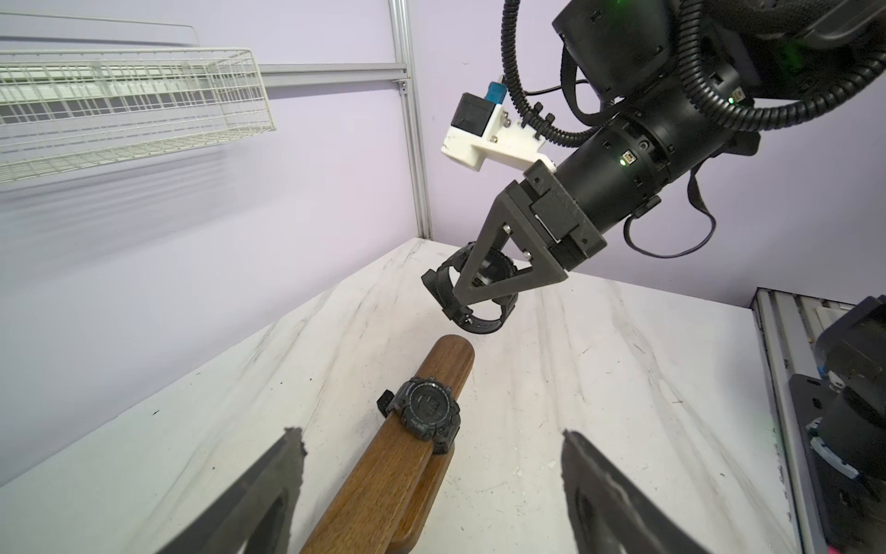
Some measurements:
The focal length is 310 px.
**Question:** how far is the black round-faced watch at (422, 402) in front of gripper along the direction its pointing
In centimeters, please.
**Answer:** 14.5 centimeters

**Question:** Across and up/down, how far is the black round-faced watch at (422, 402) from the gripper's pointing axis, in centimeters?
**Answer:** 1.2 centimeters left, 14.3 centimeters down

